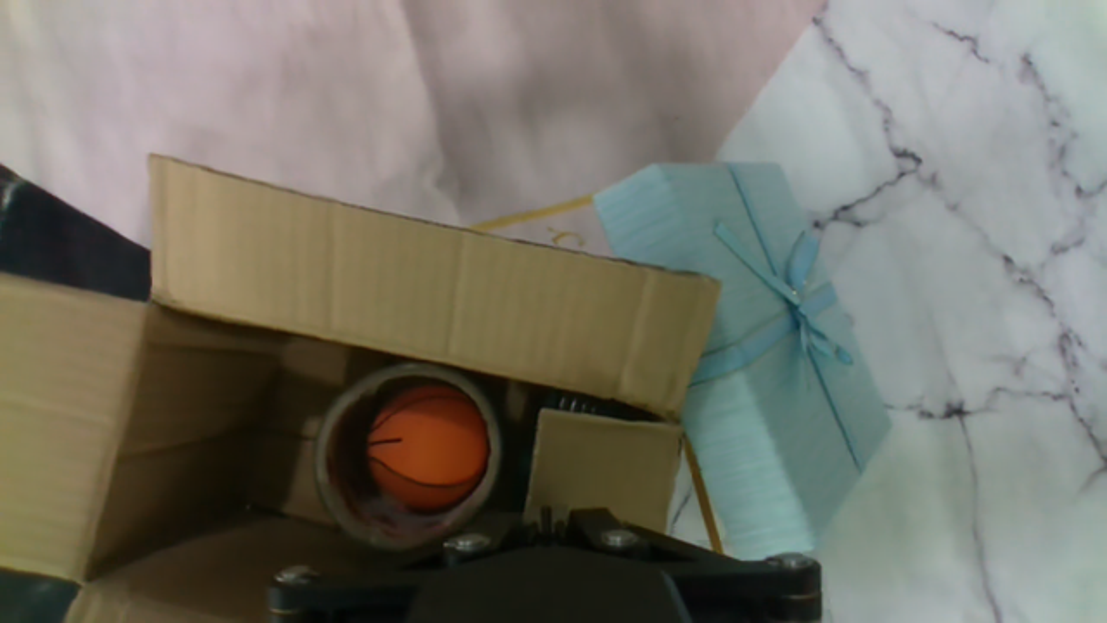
Q1. To drag the carton at (166, 395) away from the centre of the photo, which way should it be pulled, left or right?
A1. Left

Q2. Would pulling the carton at (166, 395) to the left bring it closer to the centre of the photo?
A2. No

